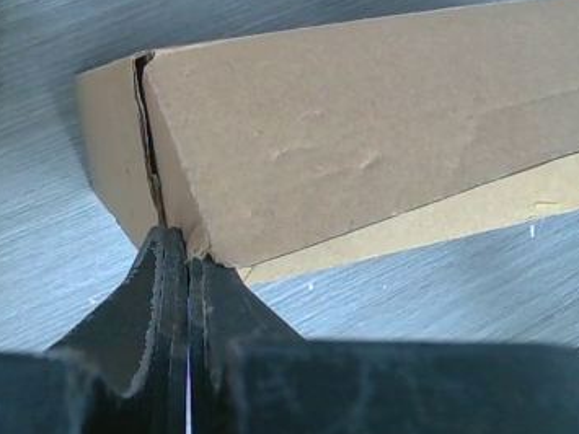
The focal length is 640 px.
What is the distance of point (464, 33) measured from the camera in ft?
0.573

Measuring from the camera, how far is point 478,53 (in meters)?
0.172

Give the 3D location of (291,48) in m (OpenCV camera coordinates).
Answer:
(0.000, -0.041, 0.154)

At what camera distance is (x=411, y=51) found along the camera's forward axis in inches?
6.52

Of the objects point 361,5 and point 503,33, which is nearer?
point 503,33

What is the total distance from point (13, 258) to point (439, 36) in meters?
0.240

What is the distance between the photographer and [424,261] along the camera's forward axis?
0.414 meters

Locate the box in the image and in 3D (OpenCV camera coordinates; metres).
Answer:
(411,116), at (0.028, -0.024, 0.155)

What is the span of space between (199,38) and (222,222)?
0.746 feet

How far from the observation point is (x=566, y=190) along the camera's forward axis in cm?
18.7

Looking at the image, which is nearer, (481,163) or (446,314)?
(481,163)

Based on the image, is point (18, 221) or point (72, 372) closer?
point (72, 372)

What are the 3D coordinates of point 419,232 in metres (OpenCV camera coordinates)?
(0.031, 0.003, 0.164)

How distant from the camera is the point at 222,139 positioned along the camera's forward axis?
0.445 feet

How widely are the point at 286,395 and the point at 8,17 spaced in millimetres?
308

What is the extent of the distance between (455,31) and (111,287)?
0.232 metres

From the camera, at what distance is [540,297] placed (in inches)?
17.95

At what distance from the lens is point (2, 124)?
0.979ft
